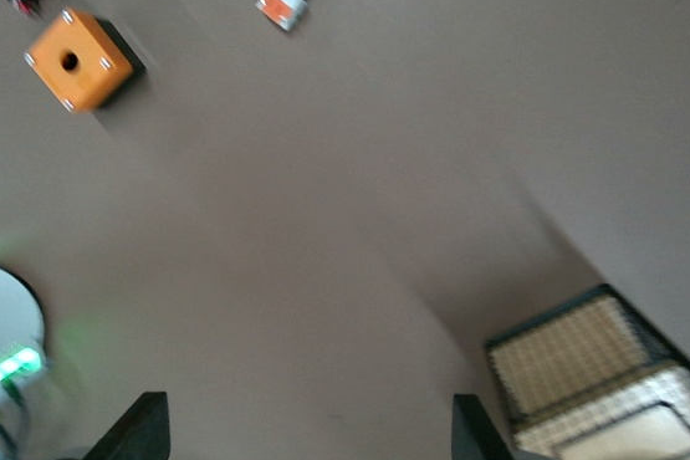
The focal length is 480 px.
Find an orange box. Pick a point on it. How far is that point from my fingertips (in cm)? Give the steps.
Where the fingertips would meet: at (310, 421), depth ≈ 16.4 cm
Orange box: at (76, 56), depth ≈ 50.6 cm
Ahead = object depth - fingertip depth = 50.6 - 16.4 = 34.2 cm
Right of the fingertips ≈ -27.0 cm
Down from the fingertips ≈ -25.6 cm
Distance = sqrt(ahead^2 + right^2 + down^2) = sqrt(34.2^2 + (-27.0)^2 + (-25.6)^2) = 50.5 cm
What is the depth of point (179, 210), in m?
0.594
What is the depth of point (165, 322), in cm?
64.3
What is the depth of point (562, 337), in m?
0.521
